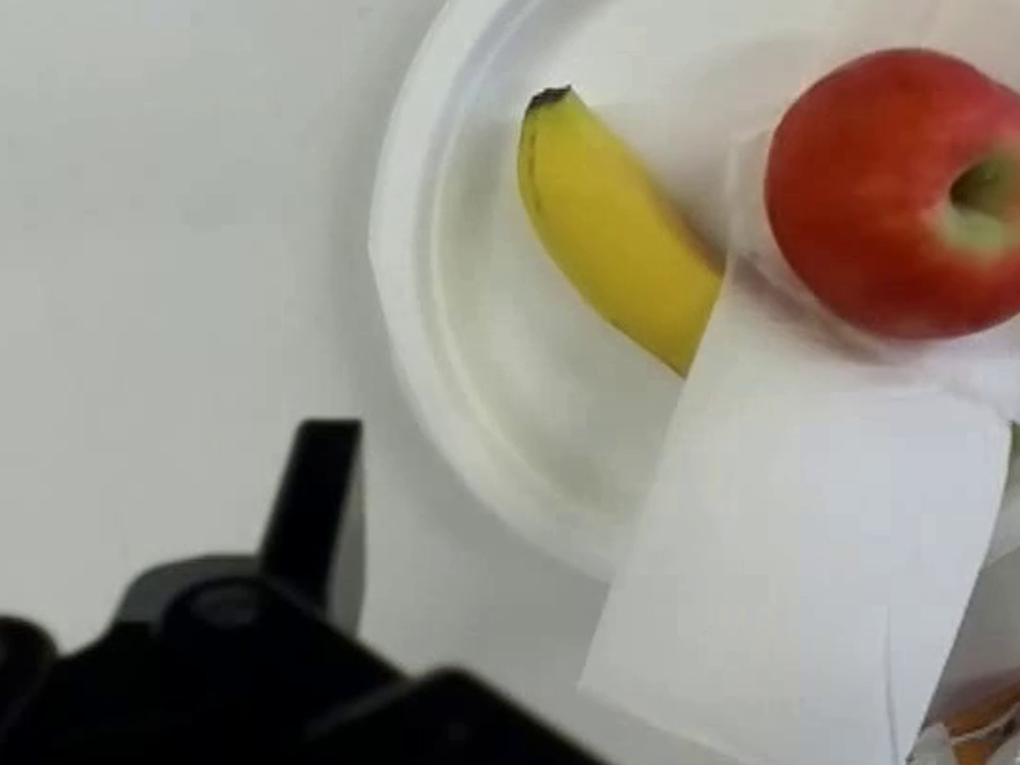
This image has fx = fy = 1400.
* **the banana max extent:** 0.074 m
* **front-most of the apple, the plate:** The apple
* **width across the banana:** 0.035 m
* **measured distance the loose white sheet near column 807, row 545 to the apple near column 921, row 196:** 0.088 m
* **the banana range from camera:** 0.365 m
